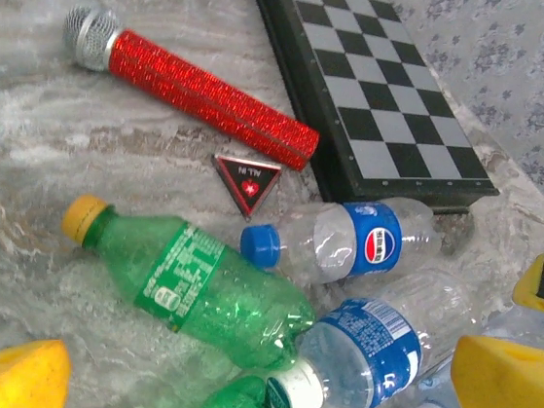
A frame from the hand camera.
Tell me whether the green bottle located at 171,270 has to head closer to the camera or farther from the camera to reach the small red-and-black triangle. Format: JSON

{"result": "farther"}

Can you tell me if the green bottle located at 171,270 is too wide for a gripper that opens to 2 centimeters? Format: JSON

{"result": true}

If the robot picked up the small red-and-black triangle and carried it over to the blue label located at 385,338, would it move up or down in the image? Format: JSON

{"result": "down"}

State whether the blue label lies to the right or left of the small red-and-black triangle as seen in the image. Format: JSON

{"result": "right"}

